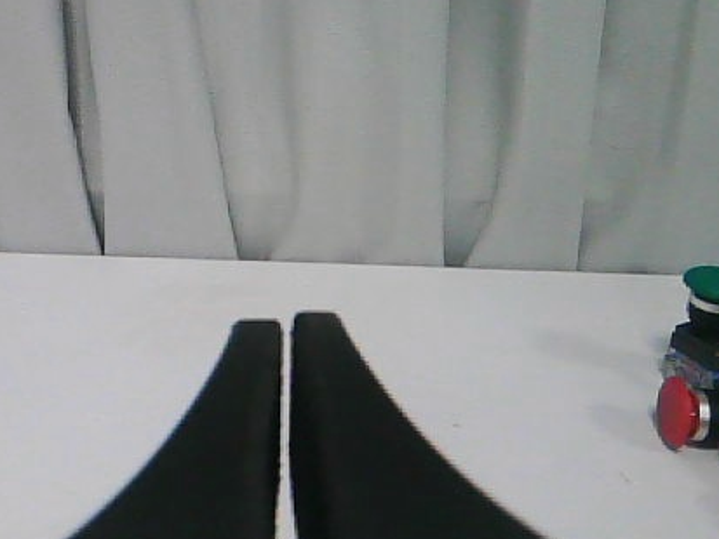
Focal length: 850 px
The point at 77,108 and the point at 152,136: distance (inches)?
Approx. 2.5 in.

Depth of the point at 65,35 from the viewer (inches)?
Approx. 24.6 in.

Camera-wise, the point at 500,388 or the point at 227,230, which is closer?
The point at 500,388.

What's the depth of the point at 35,75 in this frame (inches)?
Approx. 24.8 in.

Estimate, in the real 3D scene, the distance from the point at 658,449 to the point at 35,75. Use inches.
Approx. 19.7 in.

